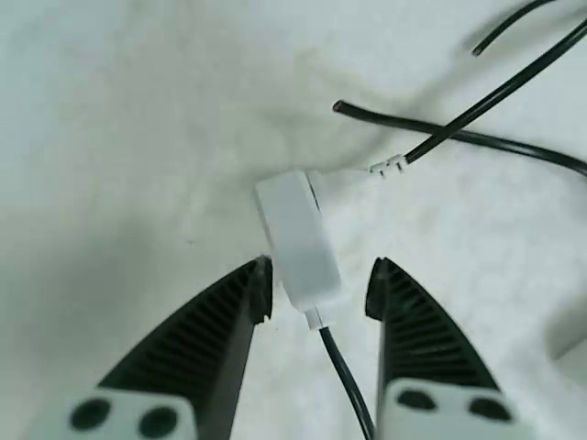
[INFO] measured depth of the surface at [115, 30] (centimetres): 18.8
[INFO] the surface at [374, 191] ↔ the surface at [415, 31] distance (centimetres): 7.0
[INFO] the surface at [422, 209] depth (from camera) (centimetres): 18.5
[INFO] the surface at [349, 239] depth value (centimetres): 18.7
[INFO] straight-line distance the surface at [422, 209] to the surface at [115, 30] (centimetres): 15.9
